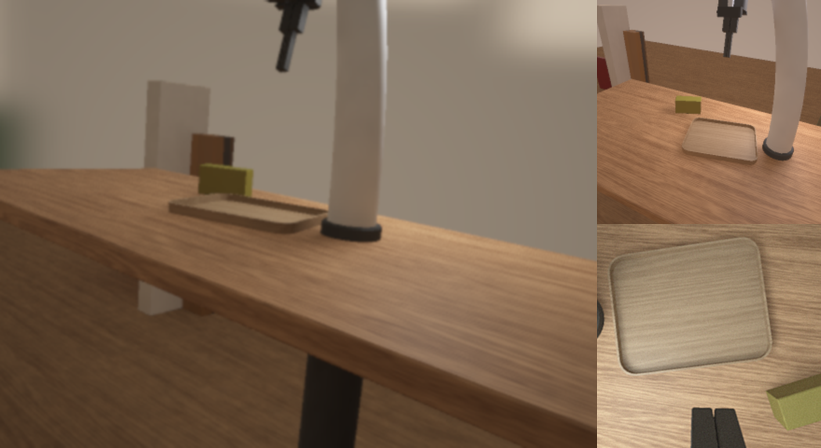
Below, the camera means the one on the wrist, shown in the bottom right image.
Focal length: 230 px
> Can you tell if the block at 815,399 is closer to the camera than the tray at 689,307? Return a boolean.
true
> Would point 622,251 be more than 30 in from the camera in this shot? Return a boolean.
false
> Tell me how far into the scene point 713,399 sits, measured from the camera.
13.4 in
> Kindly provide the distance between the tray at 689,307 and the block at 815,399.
8.0 in
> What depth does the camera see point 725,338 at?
13.5 in
